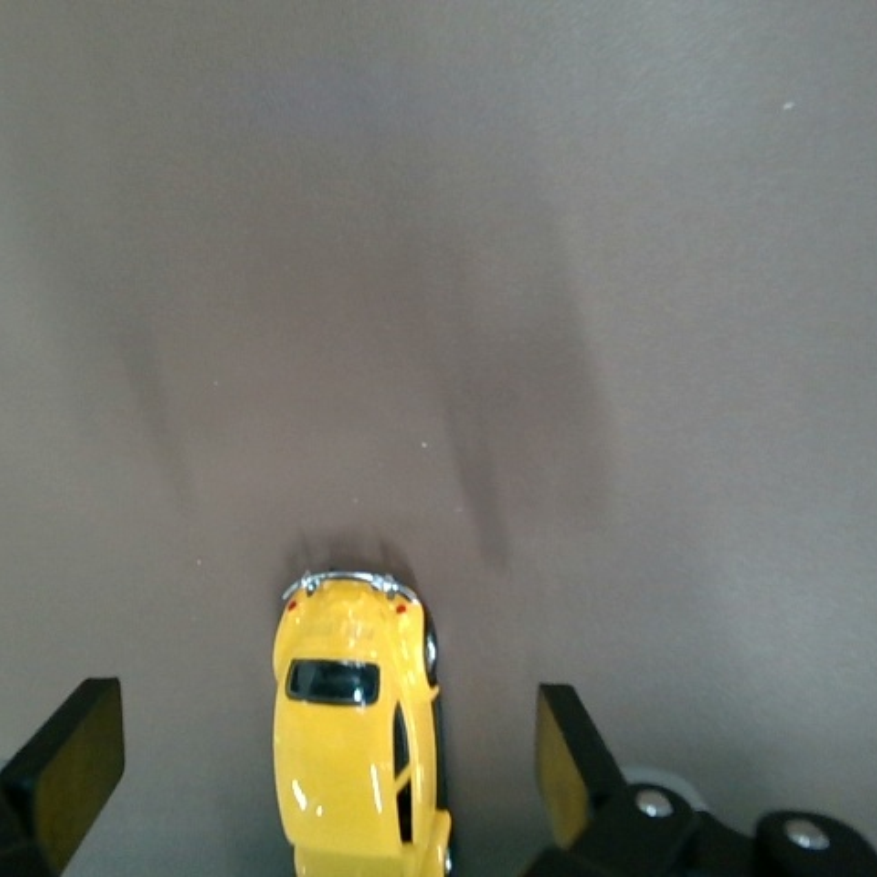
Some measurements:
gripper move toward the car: right: 5 mm, down: 33 mm, forward: 21 mm
